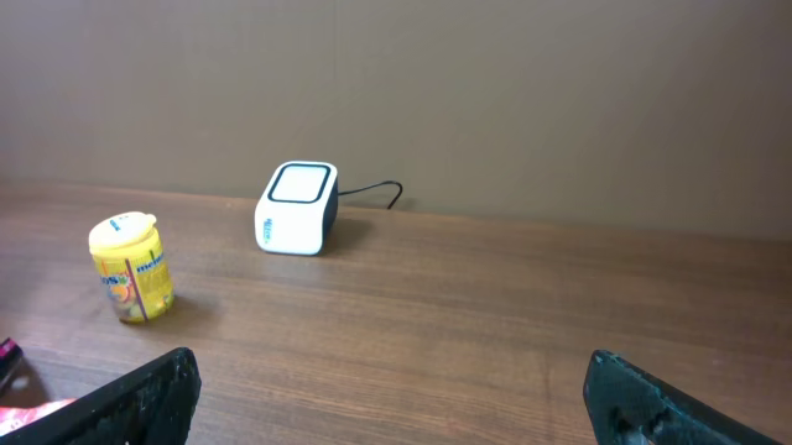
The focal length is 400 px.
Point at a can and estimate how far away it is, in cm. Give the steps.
Location: (125, 245)
Endpoints: (117, 215), (145, 320)
Size in the image = √((145 − 117)² + (320 − 215)²) = 109 px
Physical size ≈ 10.7 cm
Distance from the camera = focal length × physical size ÷ size in the image = 400 × 10.7 ÷ 109 = 39.3 cm
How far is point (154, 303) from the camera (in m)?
0.396
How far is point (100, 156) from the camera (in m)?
0.736
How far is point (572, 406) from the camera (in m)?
0.311
